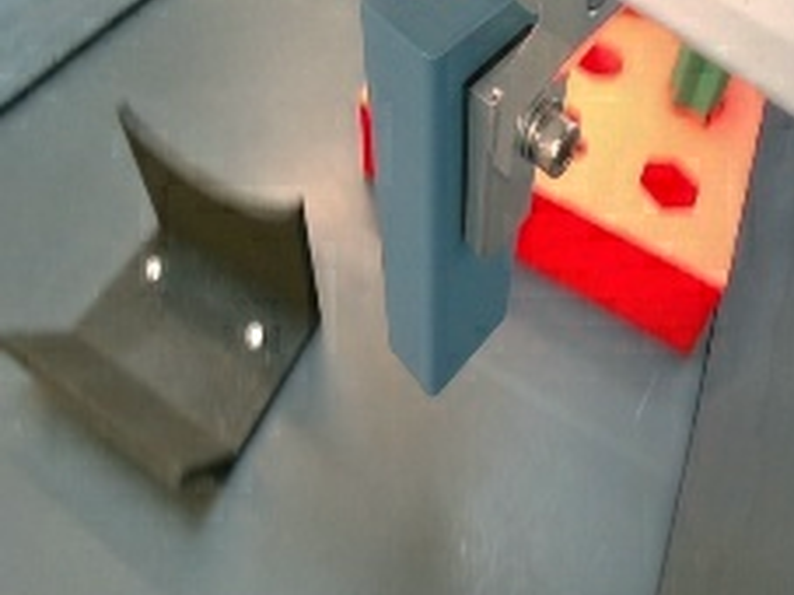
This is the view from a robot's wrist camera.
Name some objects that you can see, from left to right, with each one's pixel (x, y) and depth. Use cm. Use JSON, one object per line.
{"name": "dark metal bracket", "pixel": [176, 365], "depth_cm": 29.9}
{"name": "red block with holes", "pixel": [641, 225], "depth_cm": 30.1}

